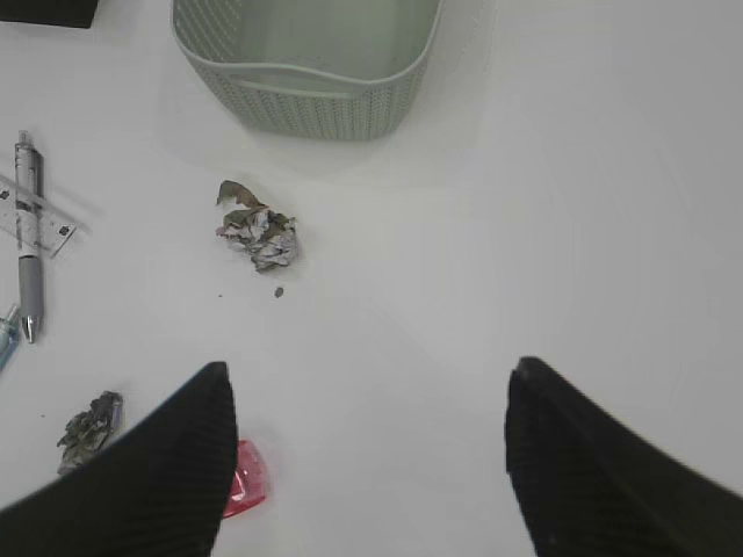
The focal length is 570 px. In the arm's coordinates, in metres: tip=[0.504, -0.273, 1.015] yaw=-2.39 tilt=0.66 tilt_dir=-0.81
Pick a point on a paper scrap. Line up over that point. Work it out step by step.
Paper scrap: at (258, 232)
Where the gripper would land: (366, 384)
Offset right in the picture ~ -0.068 m
Offset up in the picture ~ 0.095 m
Picture right, in the arm's axes = (cos(yaw), sin(yaw)) = (cos(-2.39), sin(-2.39)) = (-0.731, -0.683)
Picture up, in the arm's axes = (-sin(yaw), cos(yaw)) = (0.683, -0.731)
Move = offset right * picture right + offset up * picture up = -0.068 * (-0.731, -0.683) + 0.095 * (0.683, -0.731) = (0.115, -0.023) m
Goal = tip + move = (0.504, -0.273) + (0.115, -0.023) = (0.619, -0.296) m
Distance to move = sqrt(0.115**2 + (-0.023)**2) = 0.117 m
Lined up to begin with (within 0.02 m)? 0.117 >= 0.02, so no
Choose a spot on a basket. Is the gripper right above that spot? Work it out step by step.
Basket: at (308, 98)
Where the gripper would land: (366, 384)
Offset right in the picture ~ -0.032 m
Offset up in the picture ~ 0.160 m
Picture right, in the arm's axes = (cos(yaw), sin(yaw)) = (cos(-2.39), sin(-2.39)) = (-0.731, -0.683)
Picture up, in the arm's axes = (-sin(yaw), cos(yaw)) = (0.683, -0.731)
Move = offset right * picture right + offset up * picture up = -0.032 * (-0.731, -0.683) + 0.160 * (0.683, -0.731) = (0.133, -0.095) m
Goal = tip + move = (0.504, -0.273) + (0.133, -0.095) = (0.637, -0.368) m
Distance to move = sqrt(0.133**2 + (-0.095)**2) = 0.163 m
Lined up (within 0.02 m)? 0.163 >= 0.02, so no
